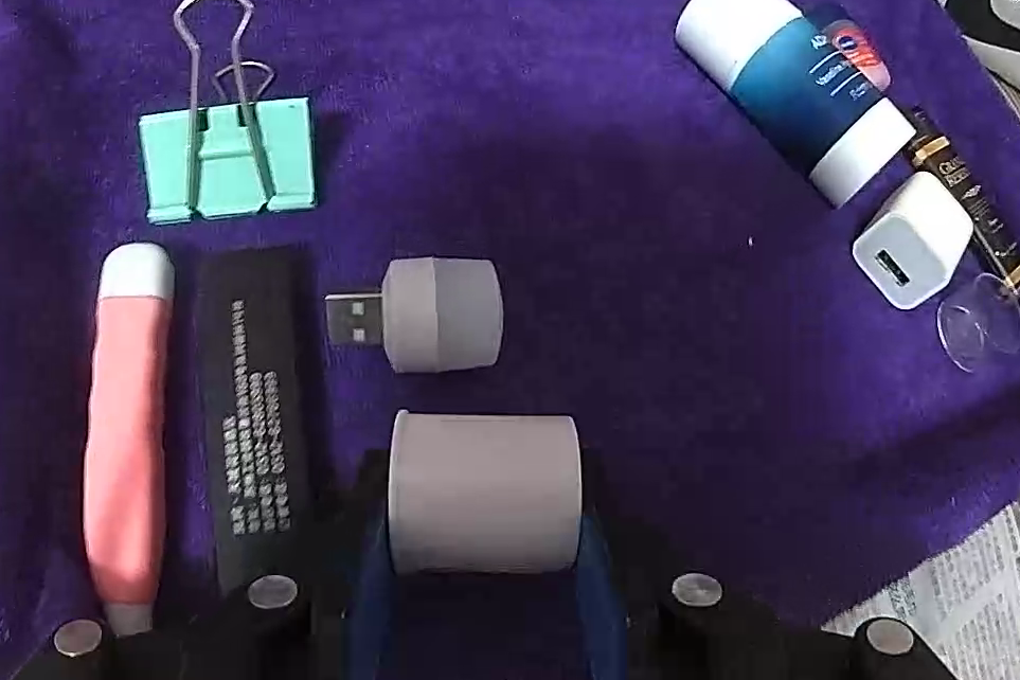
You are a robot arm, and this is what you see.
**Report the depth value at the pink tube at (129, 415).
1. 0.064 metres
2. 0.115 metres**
2.

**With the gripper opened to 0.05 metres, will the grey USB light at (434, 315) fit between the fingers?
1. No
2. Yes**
2.

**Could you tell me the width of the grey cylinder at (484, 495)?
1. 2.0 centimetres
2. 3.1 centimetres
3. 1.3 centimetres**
2.

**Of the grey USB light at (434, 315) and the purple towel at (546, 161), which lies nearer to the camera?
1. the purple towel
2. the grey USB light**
2.

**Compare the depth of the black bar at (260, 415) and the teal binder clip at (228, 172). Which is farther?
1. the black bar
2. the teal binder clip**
2.

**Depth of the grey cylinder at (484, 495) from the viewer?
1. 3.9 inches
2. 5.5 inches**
1.

